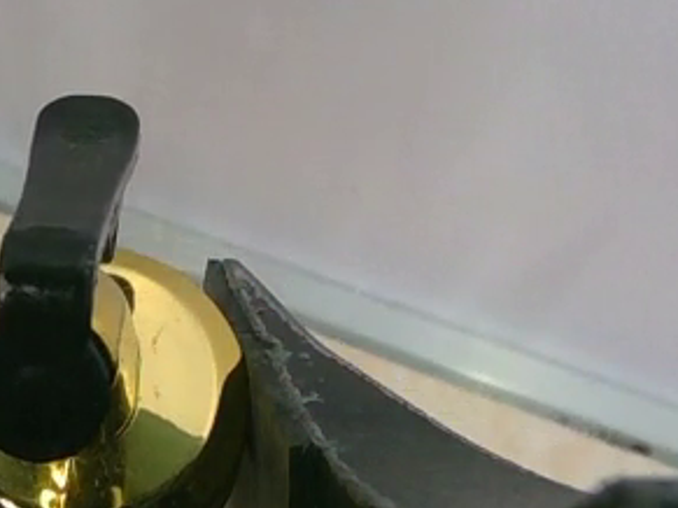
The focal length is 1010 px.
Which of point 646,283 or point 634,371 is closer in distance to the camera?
point 646,283

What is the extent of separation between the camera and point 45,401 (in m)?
0.096

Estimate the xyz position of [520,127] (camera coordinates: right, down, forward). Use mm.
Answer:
(65, -48, 393)

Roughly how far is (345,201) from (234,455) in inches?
13.91

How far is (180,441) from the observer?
0.345 ft

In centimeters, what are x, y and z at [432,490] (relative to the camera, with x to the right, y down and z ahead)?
(0.6, 1.7, 7.7)

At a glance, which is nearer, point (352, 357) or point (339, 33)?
point (339, 33)

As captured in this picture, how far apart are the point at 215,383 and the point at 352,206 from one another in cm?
35.4

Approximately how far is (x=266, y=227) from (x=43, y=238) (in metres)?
0.400

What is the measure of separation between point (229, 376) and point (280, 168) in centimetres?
34.7

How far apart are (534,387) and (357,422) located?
415 millimetres

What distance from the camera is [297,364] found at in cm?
10.6

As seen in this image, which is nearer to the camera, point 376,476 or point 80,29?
point 376,476

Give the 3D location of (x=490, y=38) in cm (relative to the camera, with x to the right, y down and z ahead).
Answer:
(5.1, -7.5, 36.1)

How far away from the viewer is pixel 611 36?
1.137 feet

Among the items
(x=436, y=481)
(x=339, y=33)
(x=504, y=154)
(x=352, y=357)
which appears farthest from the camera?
(x=352, y=357)

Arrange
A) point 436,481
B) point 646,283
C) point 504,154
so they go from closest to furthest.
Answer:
point 436,481, point 504,154, point 646,283

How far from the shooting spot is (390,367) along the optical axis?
1.582 feet

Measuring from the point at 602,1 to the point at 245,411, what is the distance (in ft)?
0.861

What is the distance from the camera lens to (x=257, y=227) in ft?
1.622

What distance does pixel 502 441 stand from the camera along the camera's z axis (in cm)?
47.5

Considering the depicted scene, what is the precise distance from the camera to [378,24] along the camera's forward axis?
368mm

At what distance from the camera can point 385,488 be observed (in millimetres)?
78
